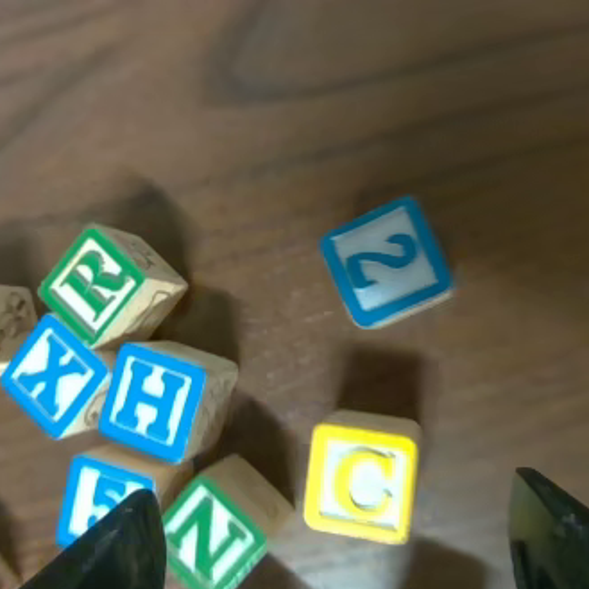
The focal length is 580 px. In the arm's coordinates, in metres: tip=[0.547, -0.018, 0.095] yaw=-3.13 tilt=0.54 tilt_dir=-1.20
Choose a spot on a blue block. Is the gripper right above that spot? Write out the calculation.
Blue block: at (382, 251)
Where the gripper would land: (371, 462)
Gap right in the image ≈ 0.004 m
Gap up in the image ≈ 0.059 m
Image right, in the arm's axes = (cos(yaw), sin(yaw)) = (cos(-3.13), sin(-3.13)) = (-1.000, -0.012)
Image up, in the arm's axes = (-sin(yaw), cos(yaw)) = (0.012, -1.000)
Move = gap right * image right + gap up * image up = 0.004 * (-1.000, -0.012) + 0.059 * (0.012, -1.000) = (-0.003, -0.059) m
Target = tip + move = (0.547, -0.018) + (-0.003, -0.059) = (0.544, -0.077) m
Length of the move = sqrt((-0.003)^2 + (-0.059)^2) = 0.059 m
Lined up (within 0.02 m)? 0.059 >= 0.02, so no
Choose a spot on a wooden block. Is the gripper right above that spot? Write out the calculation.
Wooden block: at (366, 453)
Where the gripper would land: (371, 462)
Gap right in the image ≈ -0.001 m
Gap up in the image ≈ 0.002 m
Image right, in the arm's axes = (cos(yaw), sin(yaw)) = (cos(-3.13), sin(-3.13)) = (-1.000, -0.012)
Image up, in the arm's axes = (-sin(yaw), cos(yaw)) = (0.012, -1.000)
Move = gap right * image right + gap up * image up = -0.001 * (-1.000, -0.012) + 0.002 * (0.012, -1.000) = (0.001, -0.002) m
Target = tip + move = (0.547, -0.018) + (0.001, -0.002) = (0.548, -0.020) m
Length of the move = sqrt(0.001^2 + (-0.002)^2) = 0.002 m
Lined up (within 0.02 m)? 0.002 < 0.02, so yes
